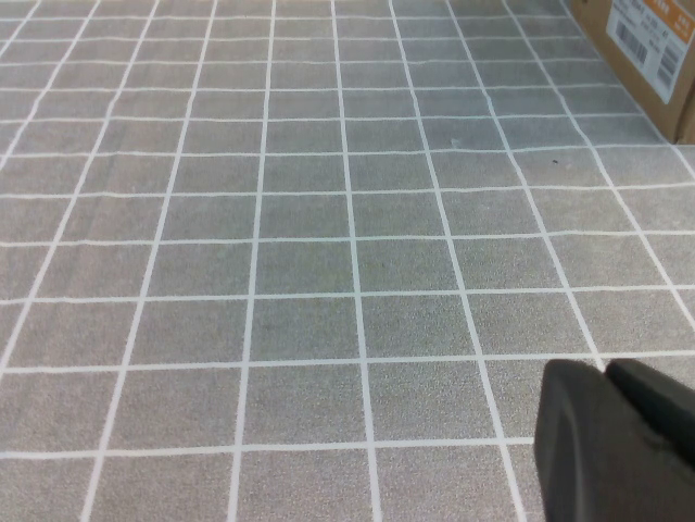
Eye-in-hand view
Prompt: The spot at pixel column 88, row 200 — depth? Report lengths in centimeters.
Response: 36.1

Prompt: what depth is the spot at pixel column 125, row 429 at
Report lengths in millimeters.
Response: 254

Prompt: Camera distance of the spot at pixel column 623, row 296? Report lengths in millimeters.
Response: 307

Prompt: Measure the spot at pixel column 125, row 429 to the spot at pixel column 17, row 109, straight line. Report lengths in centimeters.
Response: 27.7

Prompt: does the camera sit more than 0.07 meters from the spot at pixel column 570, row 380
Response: Yep

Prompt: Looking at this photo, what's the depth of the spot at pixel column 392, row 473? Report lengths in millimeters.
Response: 240

